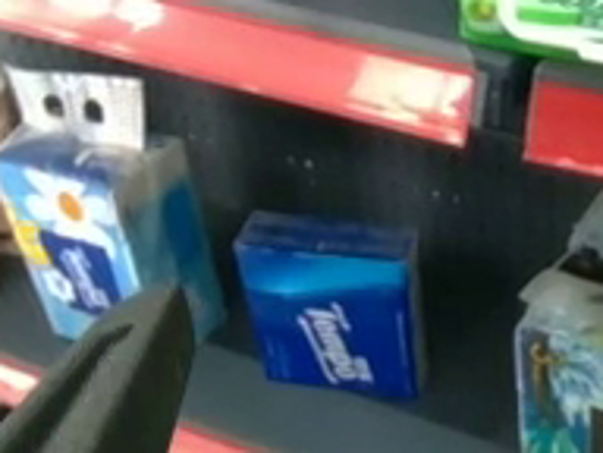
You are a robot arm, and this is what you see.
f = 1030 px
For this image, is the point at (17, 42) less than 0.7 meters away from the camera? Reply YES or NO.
NO

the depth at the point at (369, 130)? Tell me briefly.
Somewhere near 0.990 meters.

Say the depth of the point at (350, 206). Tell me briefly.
The camera is 1.044 meters from the point at (350, 206).

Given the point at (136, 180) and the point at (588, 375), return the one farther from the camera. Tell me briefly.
The point at (136, 180) is the more distant one.

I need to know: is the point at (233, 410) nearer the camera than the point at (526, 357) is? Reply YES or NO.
NO

